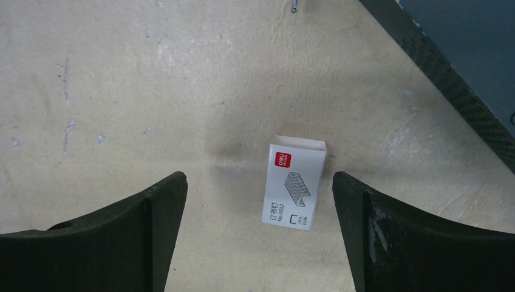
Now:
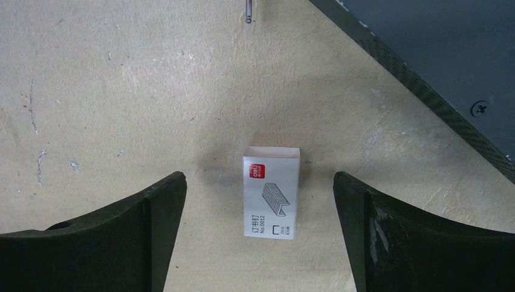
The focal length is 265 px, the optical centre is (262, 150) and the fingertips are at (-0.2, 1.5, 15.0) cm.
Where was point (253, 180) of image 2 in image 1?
[277, 168]
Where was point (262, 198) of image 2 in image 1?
[284, 186]
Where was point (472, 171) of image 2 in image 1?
[494, 180]
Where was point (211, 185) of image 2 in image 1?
[232, 170]
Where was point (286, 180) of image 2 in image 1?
[310, 172]
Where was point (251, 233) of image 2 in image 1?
[268, 220]
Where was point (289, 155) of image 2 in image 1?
[316, 147]
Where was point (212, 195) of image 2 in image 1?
[232, 180]
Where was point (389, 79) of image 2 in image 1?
[423, 82]
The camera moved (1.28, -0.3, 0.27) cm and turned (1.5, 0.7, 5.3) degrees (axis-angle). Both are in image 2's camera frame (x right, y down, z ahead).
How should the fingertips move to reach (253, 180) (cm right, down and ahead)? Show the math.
In image 1: (277, 168)
Lens distortion: small
Without the rotation = (277, 168) rotated by (-1.5, -0.7, -5.3) degrees = (276, 174)
Shift in x = 276 − 253 = 23 px
Pixels from centre = 276 − 262 = 14 px
Depth = (focal length × move right − pixels from centre × move ahead) ÷ shift = (265 × 1.28 − 14 × 0.27) ÷ 23 = (339.2 − 3.78) ÷ 23 = 335.42 ÷ 23 = 14.6 cm
Right of the camera = (x − centre x) × depth ÷ focal length = (253 − 262) × 14.6 ÷ 265 = -0.5 cm
Down from the camera = (y − centre y) × depth ÷ focal length = (180 − 150) × 14.6 ÷ 265 = 1.7 cm
Offset = (right, down, depth) − fingertips = (-0.5, 1.7, 14.6) − (-0.2, 1.5, 15.0) = (-0.3, 0.2, -0.4) cm
Would the fingertips close on that exact spot? yes
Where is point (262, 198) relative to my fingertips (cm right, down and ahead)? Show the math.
In image 1: (284, 186)
Lens distortion: small
Without the rotation = (284, 186) rotated by (-1.5, -0.7, -5.3) degrees = (284, 191)
Shift in x = 284 − 262 = 22 px
Pixels from centre = 284 − 262 = 22 px
Depth = (focal length × move right − pixels from centre × move ahead) ÷ shift = (265 × 1.28 − 22 × 0.27) ÷ 22 = (339.2 − 5.94) ÷ 22 = 333.26 ÷ 22 = 15.1 cm
Right of the camera = (x − centre x) × depth ÷ focal length = (262 − 262) × 15.1 ÷ 265 = 0.0 cm
Down from the camera = (y − centre y) × depth ÷ focal length = (198 − 150) × 15.1 ÷ 265 = 2.7 cm
Offset = (right, down, depth) − fingertips = (0.0, 2.7, 15.1) − (-0.2, 1.5, 15.0) = (0.2, 1.2, 0.1) cm
Would the fingertips close on that exact spot? yes
